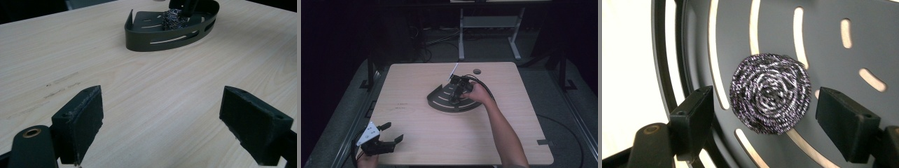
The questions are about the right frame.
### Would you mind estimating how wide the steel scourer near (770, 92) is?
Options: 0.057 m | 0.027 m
0.057 m

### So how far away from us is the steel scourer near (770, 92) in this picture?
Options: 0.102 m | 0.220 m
0.102 m

